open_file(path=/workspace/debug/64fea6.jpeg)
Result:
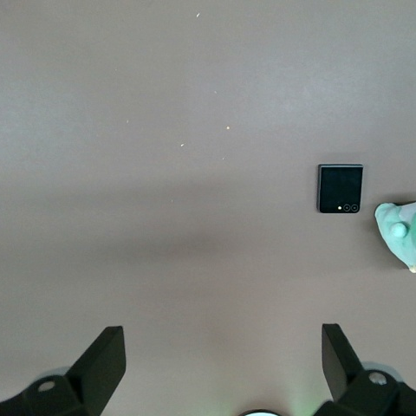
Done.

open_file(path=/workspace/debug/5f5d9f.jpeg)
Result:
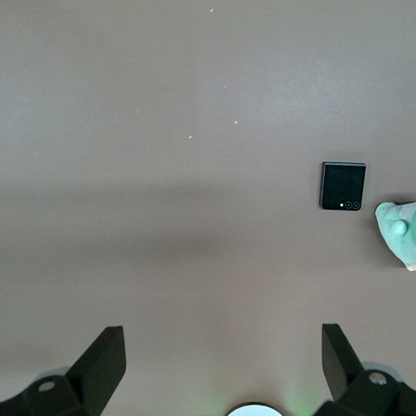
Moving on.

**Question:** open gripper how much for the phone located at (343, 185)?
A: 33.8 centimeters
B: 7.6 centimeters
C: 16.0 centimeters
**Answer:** B

